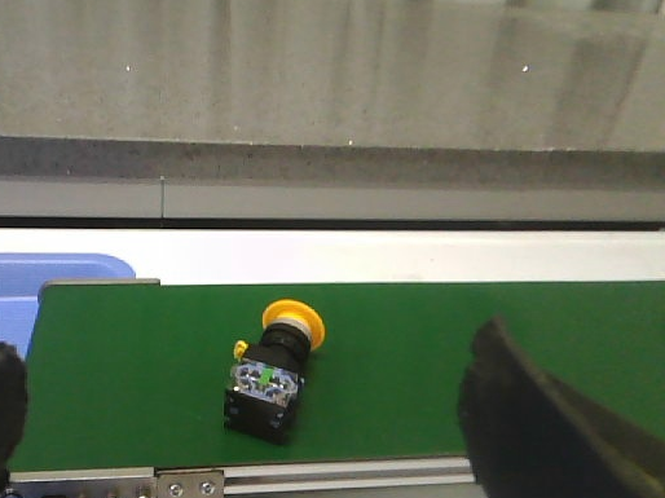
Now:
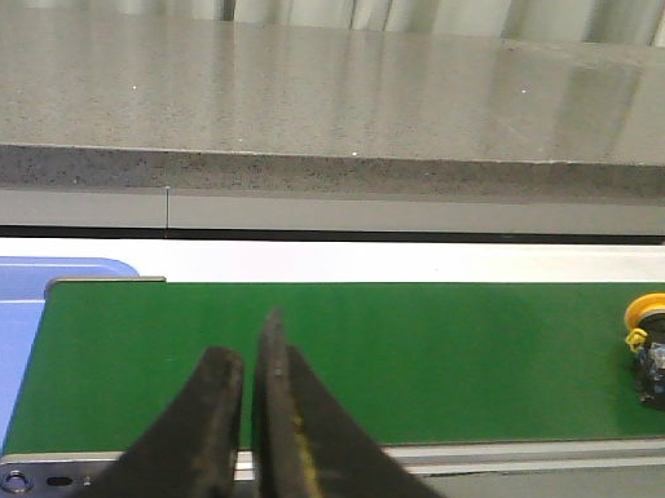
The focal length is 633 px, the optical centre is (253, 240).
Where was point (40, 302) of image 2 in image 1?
[36, 302]
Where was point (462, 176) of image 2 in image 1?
[460, 164]
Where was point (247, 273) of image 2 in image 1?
[243, 264]
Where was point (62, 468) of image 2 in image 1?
[58, 487]
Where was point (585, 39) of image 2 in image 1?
[591, 6]
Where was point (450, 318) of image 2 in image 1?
[443, 321]
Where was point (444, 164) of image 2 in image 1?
[442, 153]
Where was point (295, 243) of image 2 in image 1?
[291, 232]
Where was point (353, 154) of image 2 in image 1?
[350, 143]
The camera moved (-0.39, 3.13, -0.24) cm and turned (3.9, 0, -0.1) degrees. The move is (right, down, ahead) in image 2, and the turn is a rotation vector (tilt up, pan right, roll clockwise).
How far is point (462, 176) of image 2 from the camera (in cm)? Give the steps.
In image 1: (460, 164)
Lens distortion: small
With the camera's turn undone = (460, 164) rotated by (-3.9, 0, 0.1) degrees = (459, 208)
Parallax in y = 208 − 176 = 32 px
Pixels from centre = 208 − 240 = -32 px
Depth = (focal length × move down − pixels from centre × move ahead) ÷ parallax = (633 × 3.13 − (-32) × (-0.24)) ÷ 32 = (1981.29 − 7.68) ÷ 32 = 1973.61 ÷ 32 = 61.7 cm
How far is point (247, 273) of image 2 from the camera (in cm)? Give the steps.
In image 1: (243, 264)
Lens distortion: small
With the camera's turn undone = (243, 264) rotated by (-3.9, 0, 0.1) degrees = (243, 307)
Parallax in y = 307 − 273 = 34 px
Pixels from centre = 307 − 240 = 67 px
Depth = (focal length × move down − pixels from centre × move ahead) ÷ parallax = (633 × 3.13 − 67 × (-0.24)) ÷ 34 = (1981.29 − (-16.08)) ÷ 34 = 1997.37 ÷ 34 = 58.7 cm
